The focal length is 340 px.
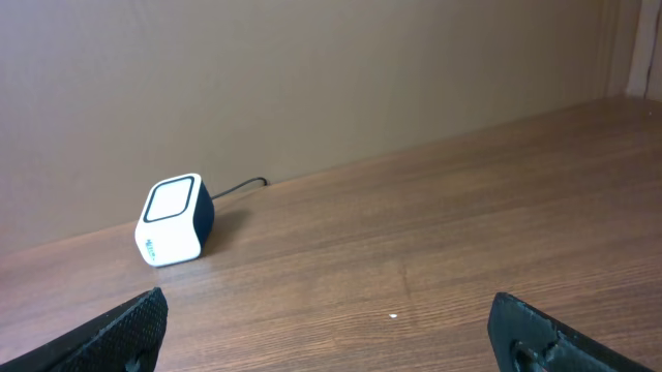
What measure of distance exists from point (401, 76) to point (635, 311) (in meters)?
0.430

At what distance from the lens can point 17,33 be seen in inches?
19.90

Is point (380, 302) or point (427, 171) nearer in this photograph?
point (380, 302)

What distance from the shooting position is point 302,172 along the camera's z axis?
633 millimetres

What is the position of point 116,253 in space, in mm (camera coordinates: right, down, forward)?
(-353, 115, 556)

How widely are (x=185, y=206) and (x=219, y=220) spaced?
0.306ft

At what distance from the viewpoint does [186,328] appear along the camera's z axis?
1.181 ft

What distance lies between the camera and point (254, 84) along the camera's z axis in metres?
0.556

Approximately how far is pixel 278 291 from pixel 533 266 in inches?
10.18

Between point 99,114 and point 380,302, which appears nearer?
point 380,302

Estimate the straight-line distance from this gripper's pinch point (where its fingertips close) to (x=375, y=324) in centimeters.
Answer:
23.0

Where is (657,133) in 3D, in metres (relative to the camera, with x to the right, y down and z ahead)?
(0.450, -0.070, 0.455)

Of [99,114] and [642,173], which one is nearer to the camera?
[642,173]

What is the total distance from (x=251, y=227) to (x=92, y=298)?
0.235 metres

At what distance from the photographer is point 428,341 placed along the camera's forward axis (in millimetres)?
273

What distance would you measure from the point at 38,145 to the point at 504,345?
2.476 feet

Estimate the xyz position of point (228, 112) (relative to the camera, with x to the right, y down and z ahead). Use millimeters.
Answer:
(-171, -125, 575)

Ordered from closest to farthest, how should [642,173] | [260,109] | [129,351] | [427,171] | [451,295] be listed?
[129,351], [451,295], [642,173], [427,171], [260,109]

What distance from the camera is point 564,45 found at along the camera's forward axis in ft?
1.806

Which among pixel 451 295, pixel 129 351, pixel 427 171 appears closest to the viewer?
pixel 129 351

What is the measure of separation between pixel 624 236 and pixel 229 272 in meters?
0.429

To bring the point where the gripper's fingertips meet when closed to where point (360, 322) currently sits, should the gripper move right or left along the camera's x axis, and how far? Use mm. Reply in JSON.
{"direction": "right", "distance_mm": 30}

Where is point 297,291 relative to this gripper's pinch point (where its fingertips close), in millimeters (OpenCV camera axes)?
(-33, 82, 270)

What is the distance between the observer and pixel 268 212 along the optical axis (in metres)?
0.542

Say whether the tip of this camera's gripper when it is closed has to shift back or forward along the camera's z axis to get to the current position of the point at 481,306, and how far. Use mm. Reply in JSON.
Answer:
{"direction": "forward", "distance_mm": 194}

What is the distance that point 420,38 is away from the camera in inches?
21.06

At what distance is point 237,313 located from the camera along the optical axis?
1.182ft
